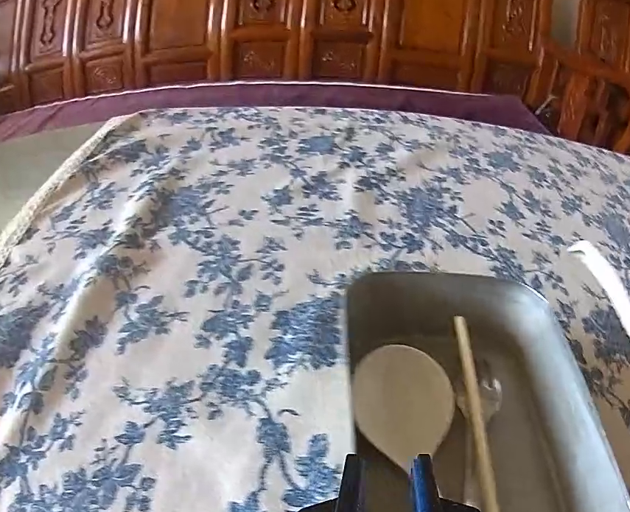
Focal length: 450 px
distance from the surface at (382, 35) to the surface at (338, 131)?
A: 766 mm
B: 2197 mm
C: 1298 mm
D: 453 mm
A
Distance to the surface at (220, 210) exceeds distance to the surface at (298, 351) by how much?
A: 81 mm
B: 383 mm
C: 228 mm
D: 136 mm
D
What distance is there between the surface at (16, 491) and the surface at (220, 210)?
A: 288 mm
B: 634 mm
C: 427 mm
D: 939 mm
A
